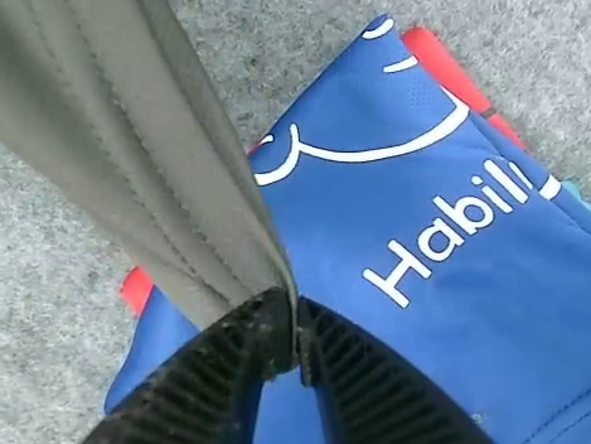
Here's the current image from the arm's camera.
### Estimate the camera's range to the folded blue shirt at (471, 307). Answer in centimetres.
19.7 cm

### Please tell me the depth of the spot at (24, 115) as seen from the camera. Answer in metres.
0.185 m

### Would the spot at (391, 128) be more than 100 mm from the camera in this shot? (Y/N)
Y

